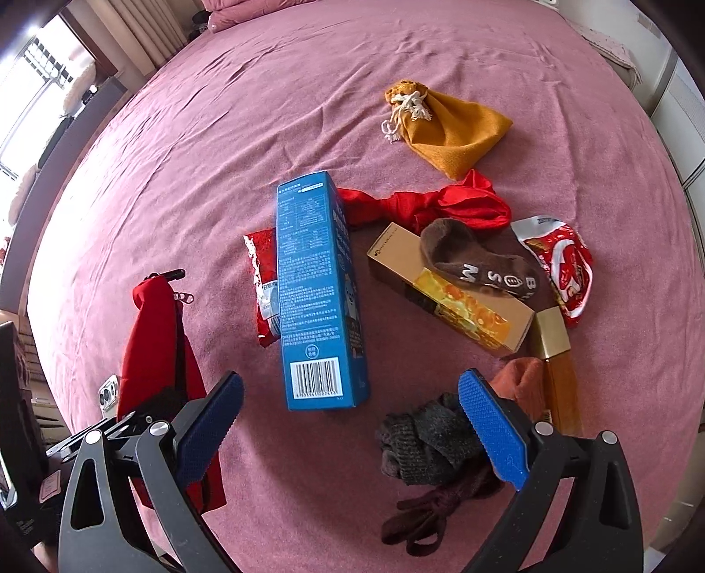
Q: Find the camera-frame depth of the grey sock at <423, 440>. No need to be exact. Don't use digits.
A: Sixteen centimetres.
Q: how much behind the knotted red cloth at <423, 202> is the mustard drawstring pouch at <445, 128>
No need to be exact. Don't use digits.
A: Four centimetres.
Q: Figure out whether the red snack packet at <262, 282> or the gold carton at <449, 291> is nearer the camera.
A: The gold carton.
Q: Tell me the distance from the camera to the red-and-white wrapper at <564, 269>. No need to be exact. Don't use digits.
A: Eighteen centimetres.
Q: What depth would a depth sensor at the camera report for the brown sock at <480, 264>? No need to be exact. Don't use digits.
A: Eighteen centimetres.
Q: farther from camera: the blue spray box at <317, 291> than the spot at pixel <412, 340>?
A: No.
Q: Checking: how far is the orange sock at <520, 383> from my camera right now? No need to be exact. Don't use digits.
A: Sixteen centimetres.
